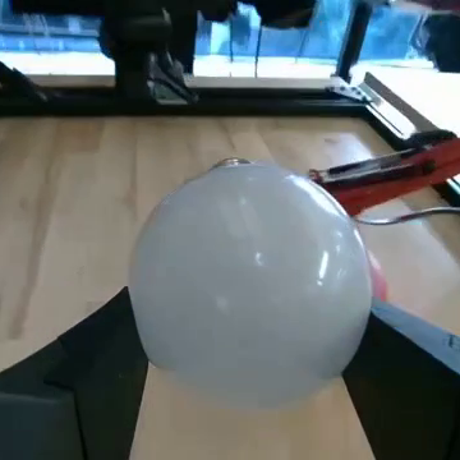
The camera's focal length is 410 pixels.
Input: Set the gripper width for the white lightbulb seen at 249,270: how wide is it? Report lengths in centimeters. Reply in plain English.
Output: The white lightbulb seen at 249,270 measures 5.0 cm across.
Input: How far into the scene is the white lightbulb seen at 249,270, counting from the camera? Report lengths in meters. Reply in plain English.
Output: The white lightbulb seen at 249,270 is at a depth of 0.078 m.
